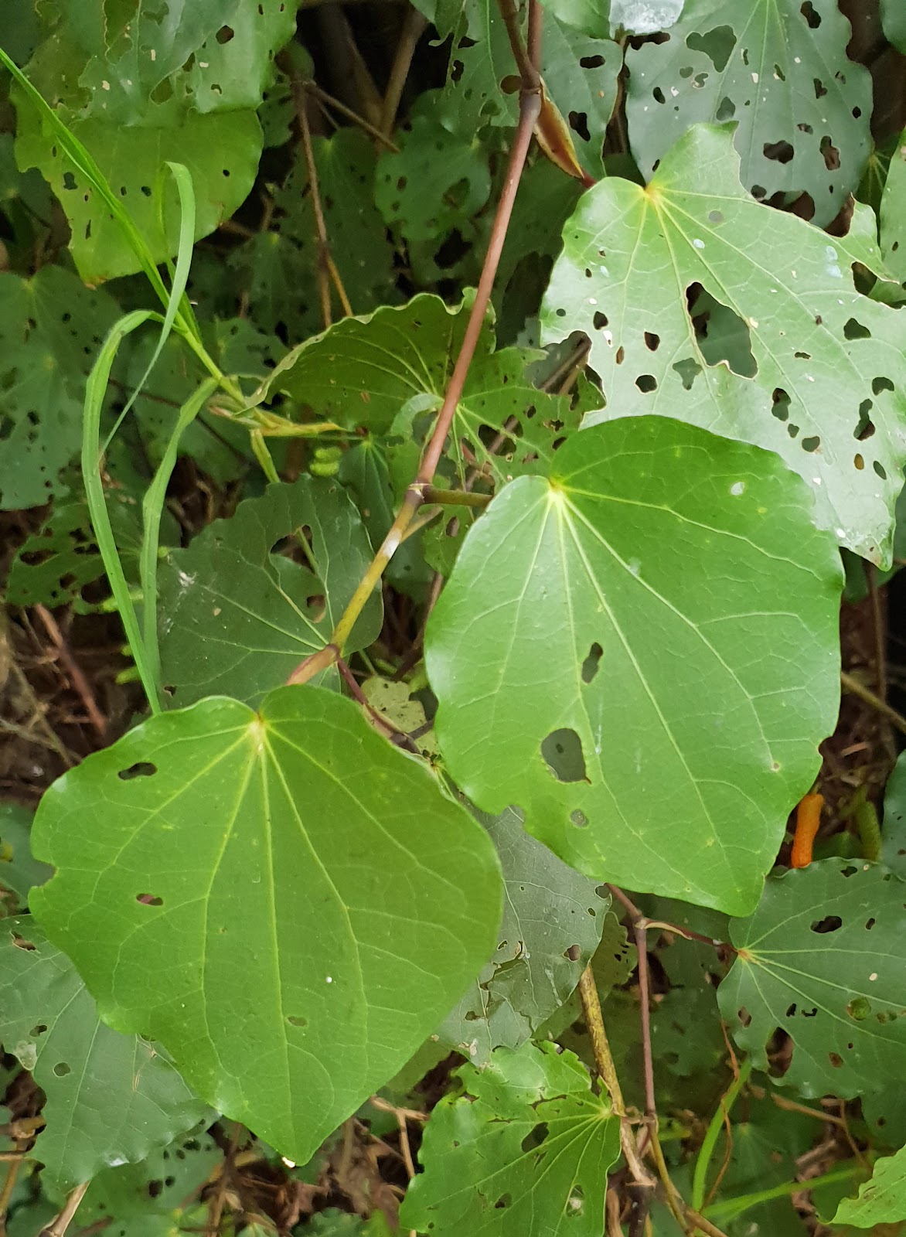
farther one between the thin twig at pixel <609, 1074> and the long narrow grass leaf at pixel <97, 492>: The thin twig.
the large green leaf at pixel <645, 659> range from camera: 19.0 centimeters.
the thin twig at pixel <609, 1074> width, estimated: 0.4 centimeters.
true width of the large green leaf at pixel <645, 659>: 8.8 centimeters.
